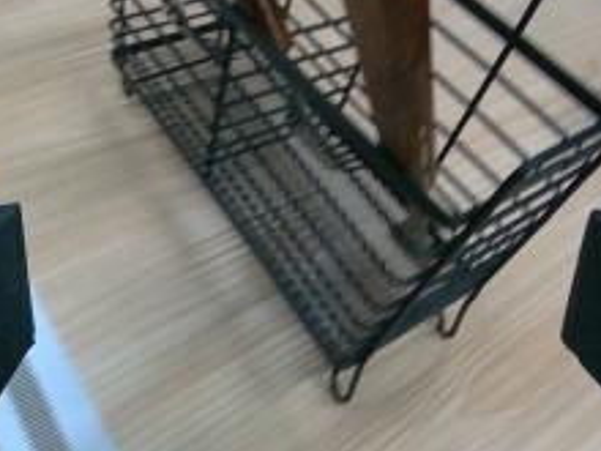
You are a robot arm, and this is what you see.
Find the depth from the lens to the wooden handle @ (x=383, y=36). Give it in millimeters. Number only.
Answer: 105
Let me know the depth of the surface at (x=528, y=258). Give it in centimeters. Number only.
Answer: 31.9
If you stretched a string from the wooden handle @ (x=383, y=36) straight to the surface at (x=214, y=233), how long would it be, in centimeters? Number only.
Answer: 19.2
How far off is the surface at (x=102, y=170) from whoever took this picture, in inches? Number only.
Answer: 11.4
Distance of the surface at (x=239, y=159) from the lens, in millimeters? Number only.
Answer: 312
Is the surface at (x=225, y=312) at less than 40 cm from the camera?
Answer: Yes.
